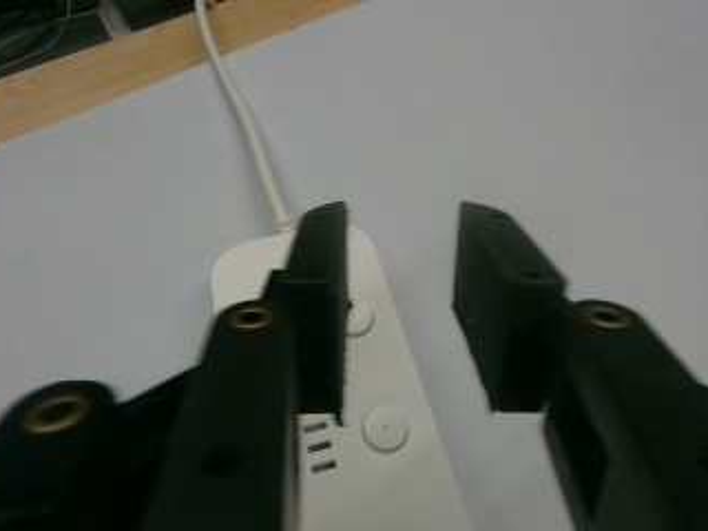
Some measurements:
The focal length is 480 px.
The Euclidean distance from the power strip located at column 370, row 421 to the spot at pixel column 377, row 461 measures 13 millimeters.
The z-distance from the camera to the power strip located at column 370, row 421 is 160 millimeters.
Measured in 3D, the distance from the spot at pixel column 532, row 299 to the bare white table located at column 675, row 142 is 261 millimeters.
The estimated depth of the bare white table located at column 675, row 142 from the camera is 271 millimeters.
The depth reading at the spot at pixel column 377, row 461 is 154 millimeters.
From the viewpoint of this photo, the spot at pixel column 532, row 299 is 78 millimeters away.
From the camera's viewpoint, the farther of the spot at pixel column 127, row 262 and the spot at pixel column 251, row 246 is the spot at pixel column 127, row 262.
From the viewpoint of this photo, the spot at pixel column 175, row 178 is 265 millimeters away.
